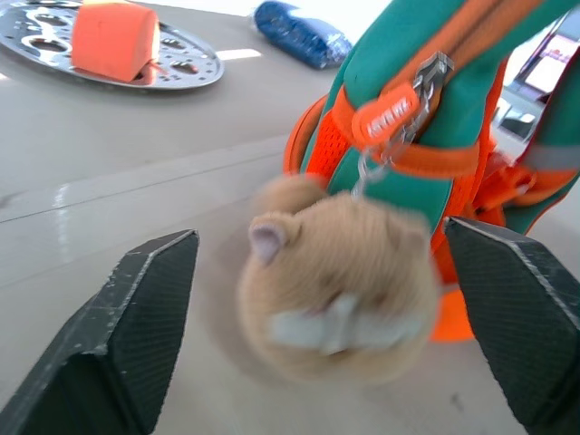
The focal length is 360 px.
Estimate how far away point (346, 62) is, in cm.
16.3
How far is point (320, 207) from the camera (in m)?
0.130
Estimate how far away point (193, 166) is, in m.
0.258
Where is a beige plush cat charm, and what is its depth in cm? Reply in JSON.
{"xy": [339, 290], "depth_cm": 11.6}
